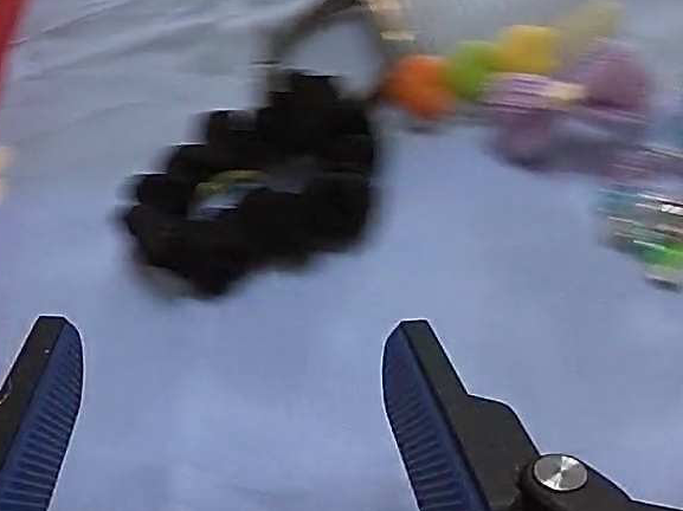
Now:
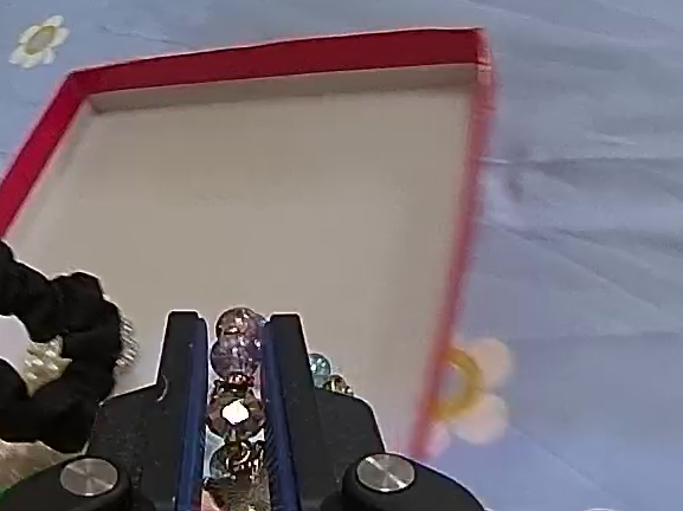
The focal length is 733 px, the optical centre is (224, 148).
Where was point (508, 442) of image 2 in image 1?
[3, 207]
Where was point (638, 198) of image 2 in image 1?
[105, 31]
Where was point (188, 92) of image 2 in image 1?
out of view
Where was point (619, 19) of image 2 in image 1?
out of view
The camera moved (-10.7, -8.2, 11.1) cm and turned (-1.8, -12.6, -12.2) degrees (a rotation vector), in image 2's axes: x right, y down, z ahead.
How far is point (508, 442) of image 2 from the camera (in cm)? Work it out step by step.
In image 1: (3, 207)
Lens distortion: too large to triangulate
Depth ~ 18.6 cm
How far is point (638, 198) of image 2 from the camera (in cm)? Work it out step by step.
In image 1: (105, 31)
Lens distortion: too large to triangulate
Depth ~ 21.6 cm
